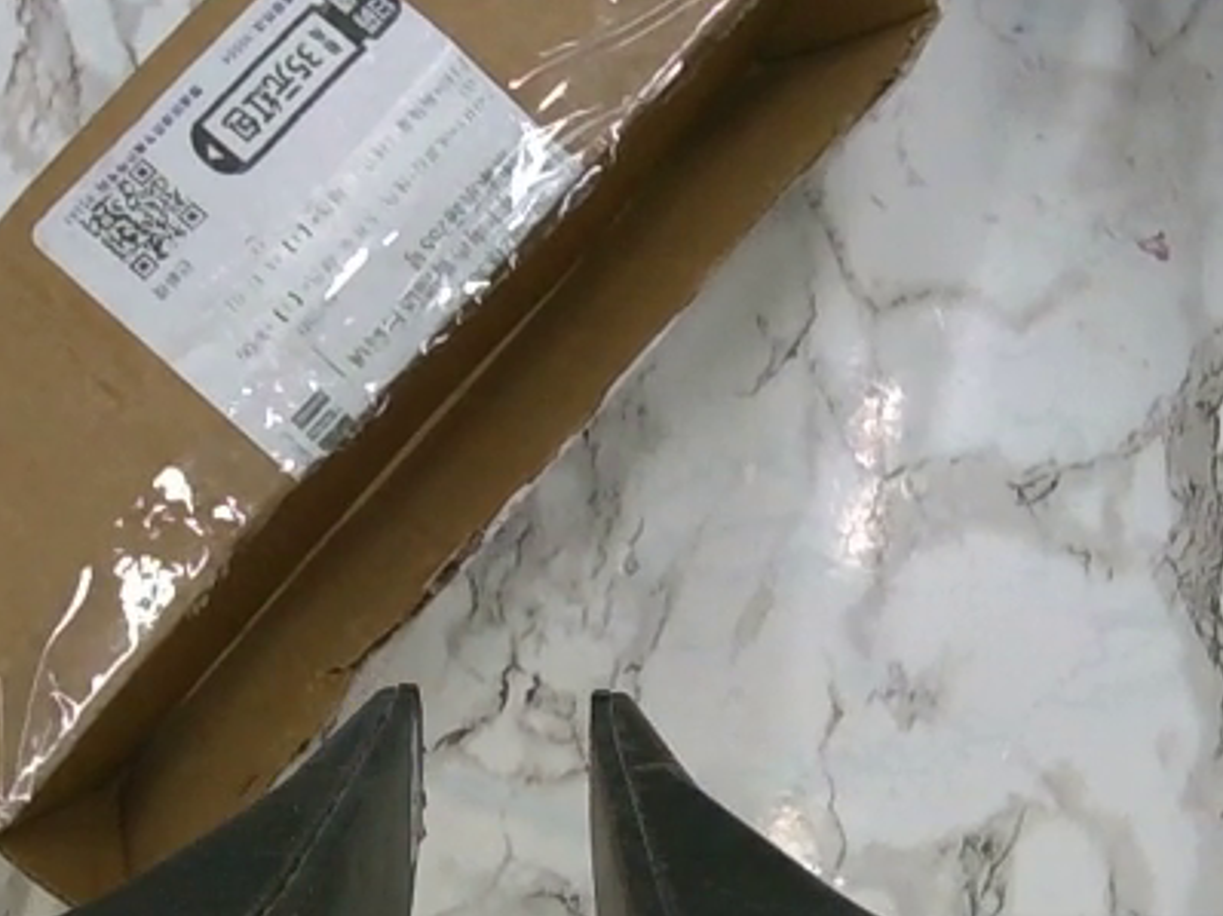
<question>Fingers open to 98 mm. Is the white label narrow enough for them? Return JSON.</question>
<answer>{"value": true}</answer>
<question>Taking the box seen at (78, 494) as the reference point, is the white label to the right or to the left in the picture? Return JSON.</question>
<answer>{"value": "right"}</answer>
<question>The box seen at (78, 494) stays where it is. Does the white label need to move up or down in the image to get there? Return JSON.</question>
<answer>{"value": "down"}</answer>
